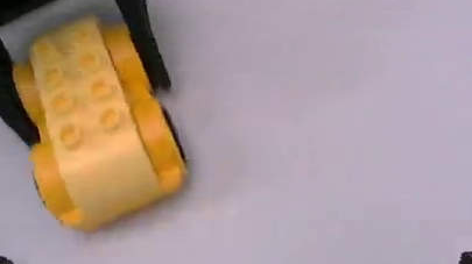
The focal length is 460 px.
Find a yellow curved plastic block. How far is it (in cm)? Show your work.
Location: (107, 159)
Edge pixels: (33, 147), (150, 95)
Size in pixels = √((150 - 33)² + (147 - 95)²) = 128 px
Actual size ≈ 5.1 cm
Distance = focal length · actual size / size in pixels = 460 · 5.1 / 128 = 18.3 cm
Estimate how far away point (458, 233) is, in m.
0.177
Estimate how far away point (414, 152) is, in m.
0.196
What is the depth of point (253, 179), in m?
0.199
